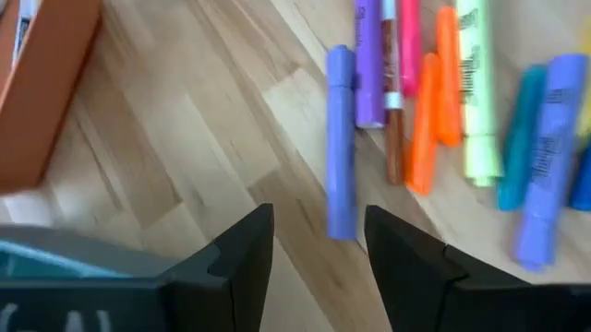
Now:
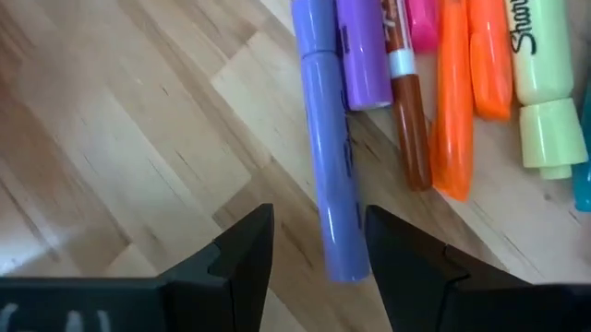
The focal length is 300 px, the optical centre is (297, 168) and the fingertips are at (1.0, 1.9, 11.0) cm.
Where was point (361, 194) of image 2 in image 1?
[356, 186]
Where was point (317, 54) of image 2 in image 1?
[338, 88]
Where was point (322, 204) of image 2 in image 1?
[329, 191]
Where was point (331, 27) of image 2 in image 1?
[350, 72]
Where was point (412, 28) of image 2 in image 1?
[403, 80]
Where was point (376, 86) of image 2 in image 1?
[375, 112]
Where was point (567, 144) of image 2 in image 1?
[490, 163]
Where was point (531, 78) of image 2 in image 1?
[473, 120]
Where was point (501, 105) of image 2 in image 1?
[453, 135]
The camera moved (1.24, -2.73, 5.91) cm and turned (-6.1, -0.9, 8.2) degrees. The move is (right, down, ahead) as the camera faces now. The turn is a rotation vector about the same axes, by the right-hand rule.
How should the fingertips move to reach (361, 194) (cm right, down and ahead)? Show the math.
In image 1: (356, 186)
Lens distortion: small
With the camera's turn undone = (356, 186) rotated by (6.1, 0.9, -8.2) degrees = (361, 145)
Parallax in y = 145 − 194 = -49 px
Pixels from centre = 145 − 168 = -23 px
Depth = (focal length × move down − pixels from centre × move ahead) ÷ parallax = (300 × (-2.73) − (-23) × 5.91) ÷ (-49) = (-819 − (-135.93)) ÷ (-49) = -683.07 ÷ (-49) = 13.9 cm
Right of the camera = (x − centre x) × depth ÷ focal length = (361 − 297) × 13.9 ÷ 300 = 3.0 cm
Down from the camera = (y − centre y) × depth ÷ focal length = (194 − 168) × 13.9 ÷ 300 = 1.2 cm
From the fingertips = (right, down, depth) − fingertips = (3.0, 1.2, 13.9) − (1.0, 1.9, 11.0) = (2.0, -0.7, 2.9) cm
Between the fingers? no
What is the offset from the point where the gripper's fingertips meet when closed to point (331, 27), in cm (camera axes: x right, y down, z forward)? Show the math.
In image 1: (350, 72)
Lens distortion: small
With the camera's turn undone = (350, 72) rotated by (6.1, 0.9, -8.2) degrees = (340, 28)
Parallax in x = 340 − 331 = 9 px, too small to triangulate
Estimated depth ≈ 12.2 cm
Right of the camera = (x − centre x) × depth ÷ focal length = (331 − 297) × 12.2 ÷ 300 = 1.4 cm
Down from the camera = (y − centre y) × depth ÷ focal length = (27 − 168) × 12.2 ÷ 300 = -5.7 cm
From the fingertips = (right, down, depth) − fingertips = (1.4, -5.7, 12.2) − (1.0, 1.9, 11.0) = (0.4, -7.6, 1.2) cm
Between the fingers? no
